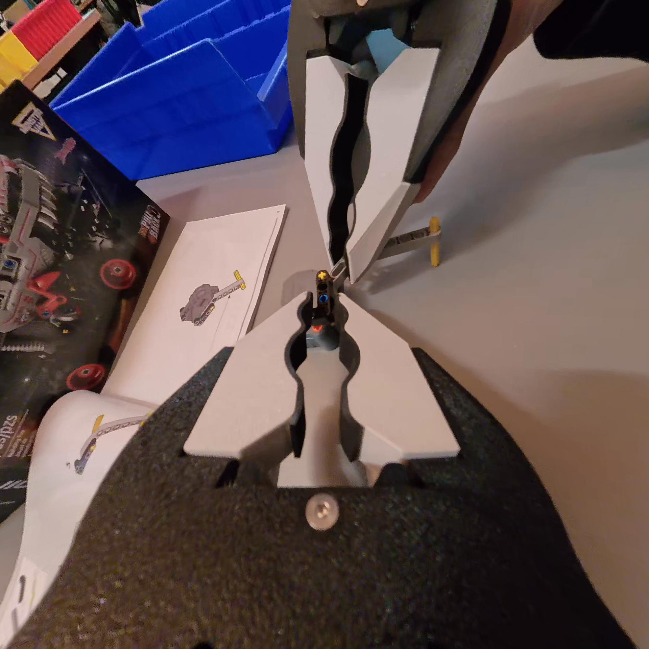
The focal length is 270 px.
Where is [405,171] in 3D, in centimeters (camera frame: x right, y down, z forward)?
(3.3, -6.3, 11.2)

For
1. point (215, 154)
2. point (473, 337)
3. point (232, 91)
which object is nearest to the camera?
point (473, 337)

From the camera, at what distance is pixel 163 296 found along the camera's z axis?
0.26 meters

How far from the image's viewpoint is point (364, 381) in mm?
83

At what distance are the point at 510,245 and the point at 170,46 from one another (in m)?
0.55

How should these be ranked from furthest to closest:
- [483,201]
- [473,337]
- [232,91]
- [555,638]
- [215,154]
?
[215,154]
[232,91]
[483,201]
[473,337]
[555,638]

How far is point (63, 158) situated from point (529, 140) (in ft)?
1.19

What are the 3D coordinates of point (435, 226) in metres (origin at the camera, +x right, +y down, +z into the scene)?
(0.061, -0.054, 0.150)

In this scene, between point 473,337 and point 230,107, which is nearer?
point 473,337

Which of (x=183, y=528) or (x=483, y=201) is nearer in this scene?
(x=183, y=528)

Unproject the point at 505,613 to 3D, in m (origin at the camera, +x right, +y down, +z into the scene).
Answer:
(0.026, 0.042, 0.039)

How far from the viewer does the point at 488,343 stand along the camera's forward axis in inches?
5.75

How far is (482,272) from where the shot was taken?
163 mm

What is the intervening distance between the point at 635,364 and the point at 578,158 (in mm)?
136

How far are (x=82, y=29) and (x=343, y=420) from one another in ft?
7.44

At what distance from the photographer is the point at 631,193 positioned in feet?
0.50

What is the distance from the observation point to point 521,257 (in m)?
0.16

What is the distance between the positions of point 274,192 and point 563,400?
271 mm

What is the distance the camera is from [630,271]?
137 millimetres

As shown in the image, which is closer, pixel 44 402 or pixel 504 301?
pixel 504 301

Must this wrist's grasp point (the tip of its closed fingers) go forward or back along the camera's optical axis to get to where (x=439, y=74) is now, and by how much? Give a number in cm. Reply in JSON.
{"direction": "back", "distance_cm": 5.9}

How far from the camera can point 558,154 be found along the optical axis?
0.587 feet

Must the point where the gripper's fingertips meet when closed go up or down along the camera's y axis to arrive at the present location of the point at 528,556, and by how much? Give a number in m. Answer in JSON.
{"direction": "down", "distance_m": 0.055}

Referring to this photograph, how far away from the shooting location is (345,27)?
109 mm

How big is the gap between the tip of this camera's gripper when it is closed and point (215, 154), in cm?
28.3

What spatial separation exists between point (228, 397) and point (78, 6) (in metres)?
5.63

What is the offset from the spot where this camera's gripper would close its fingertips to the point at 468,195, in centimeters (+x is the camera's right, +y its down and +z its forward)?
(10.0, -7.5, 3.7)
